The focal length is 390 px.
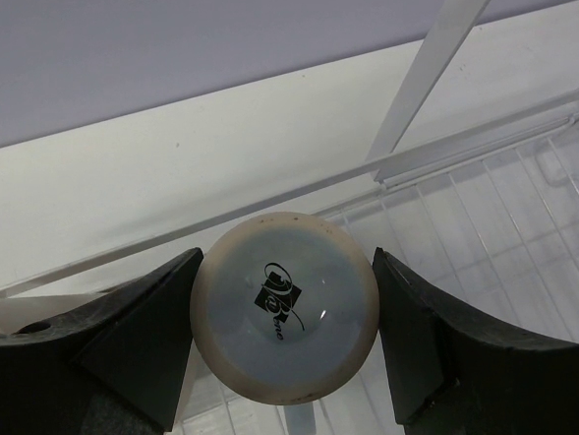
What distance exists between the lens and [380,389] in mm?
260

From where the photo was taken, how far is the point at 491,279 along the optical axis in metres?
0.282

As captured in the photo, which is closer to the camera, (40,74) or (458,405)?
(458,405)

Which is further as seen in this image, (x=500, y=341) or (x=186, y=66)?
(x=186, y=66)

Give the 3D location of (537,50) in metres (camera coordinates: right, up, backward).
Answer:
(0.227, 0.153, -0.342)

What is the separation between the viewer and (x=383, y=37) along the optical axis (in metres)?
0.328

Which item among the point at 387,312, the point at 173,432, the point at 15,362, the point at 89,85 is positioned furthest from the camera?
the point at 89,85

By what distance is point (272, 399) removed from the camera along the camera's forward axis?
0.126 m

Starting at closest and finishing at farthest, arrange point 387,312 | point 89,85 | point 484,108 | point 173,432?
point 387,312
point 173,432
point 89,85
point 484,108

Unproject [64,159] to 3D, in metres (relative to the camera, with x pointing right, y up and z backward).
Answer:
(-0.174, 0.045, -0.301)

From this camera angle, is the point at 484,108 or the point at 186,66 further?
the point at 484,108

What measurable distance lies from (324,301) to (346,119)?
21.5cm

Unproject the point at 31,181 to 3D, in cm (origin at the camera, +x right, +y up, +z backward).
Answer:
(-19.5, 2.7, -29.6)

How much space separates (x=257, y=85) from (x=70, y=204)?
173 millimetres

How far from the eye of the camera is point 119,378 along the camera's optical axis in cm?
8.8

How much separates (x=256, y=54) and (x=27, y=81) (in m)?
0.158

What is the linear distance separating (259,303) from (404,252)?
0.179 m

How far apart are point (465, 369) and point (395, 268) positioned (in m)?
0.058

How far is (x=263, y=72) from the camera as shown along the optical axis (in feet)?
1.058

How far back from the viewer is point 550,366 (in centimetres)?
4.3

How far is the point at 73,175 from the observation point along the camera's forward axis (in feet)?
0.976

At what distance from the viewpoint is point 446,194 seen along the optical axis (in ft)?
0.985

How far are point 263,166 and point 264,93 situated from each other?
0.216 feet
